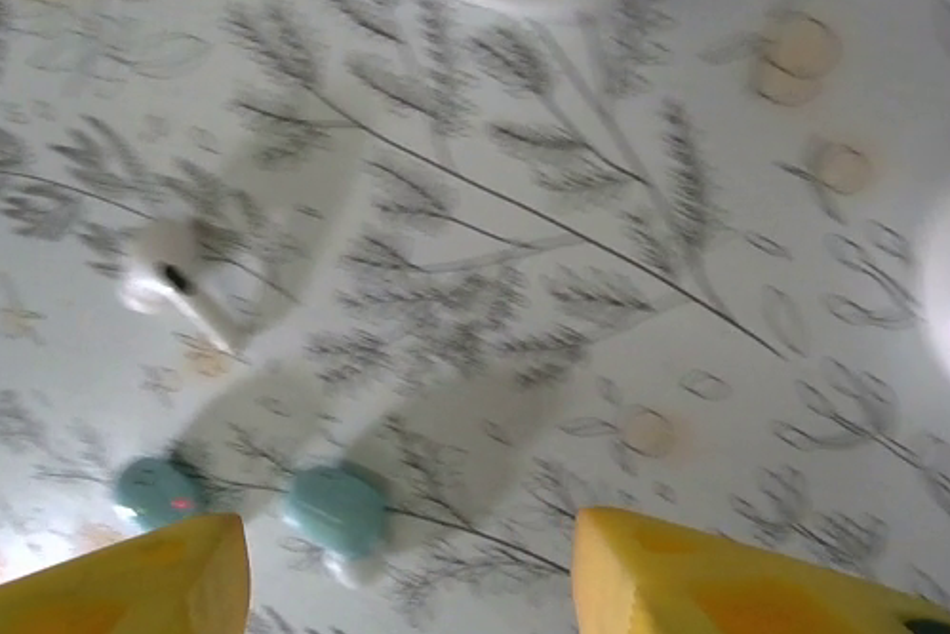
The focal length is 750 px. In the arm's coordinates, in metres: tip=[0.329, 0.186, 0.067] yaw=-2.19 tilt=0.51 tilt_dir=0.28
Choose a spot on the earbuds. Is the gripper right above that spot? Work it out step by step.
Earbuds: at (336, 507)
Going straight down, the gripper lands at: (520, 412)
Offset right in the image ≈ -0.035 m
Offset up in the image ≈ -0.021 m
Image right, in the arm's axes = (cos(yaw), sin(yaw)) = (cos(-2.19), sin(-2.19)) = (-0.580, -0.814)
Image up, in the arm's axes = (-sin(yaw), cos(yaw)) = (0.814, -0.580)
Move = offset right × image right + offset up × image up = -0.035 × (-0.580, -0.814) + (-0.021) × (0.814, -0.580) = (0.003, 0.041) m
Target = tip + move = (0.329, 0.186) + (0.003, 0.041) = (0.332, 0.227) m
Length of the move = √(0.003² + 0.041²) = 0.041 m
Lined up (within 0.02 m)? 0.041 ≥ 0.02, so no
